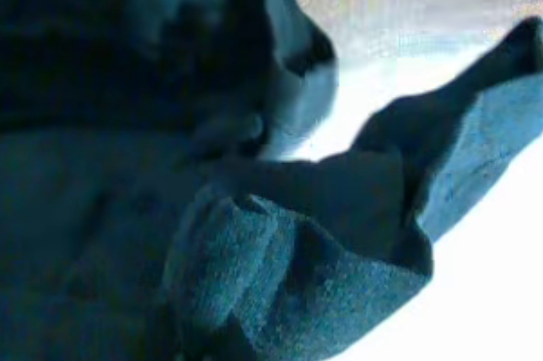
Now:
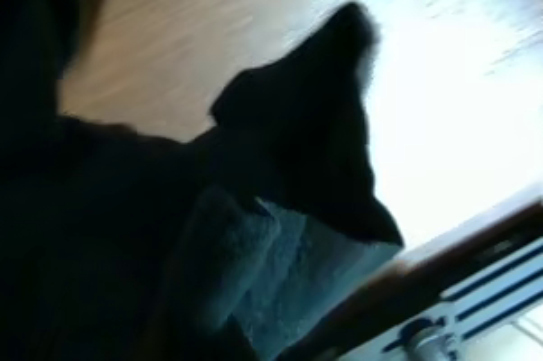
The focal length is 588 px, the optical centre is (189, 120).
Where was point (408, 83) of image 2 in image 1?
[518, 306]
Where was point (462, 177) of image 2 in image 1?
out of view
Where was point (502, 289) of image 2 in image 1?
out of view
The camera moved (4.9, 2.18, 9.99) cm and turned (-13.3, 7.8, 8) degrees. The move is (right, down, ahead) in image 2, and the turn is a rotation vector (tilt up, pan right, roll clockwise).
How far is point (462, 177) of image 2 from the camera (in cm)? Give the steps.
Same point in image 1: out of view, so can't triangulate
Depth by eye ≈ 36.8 cm
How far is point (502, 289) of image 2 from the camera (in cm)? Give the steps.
Same point in image 1: out of view, so can't triangulate
Depth by eye ≈ 38.9 cm
